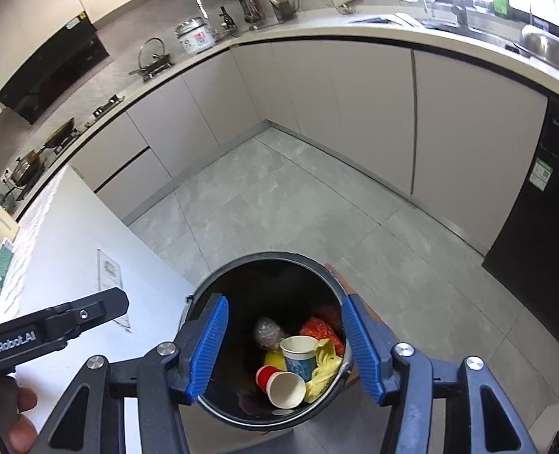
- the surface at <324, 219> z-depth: 1.254 m
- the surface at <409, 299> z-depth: 0.873 m
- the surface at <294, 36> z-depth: 0.923 m
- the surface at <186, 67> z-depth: 1.374 m
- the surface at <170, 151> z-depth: 1.671 m
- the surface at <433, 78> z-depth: 0.560 m
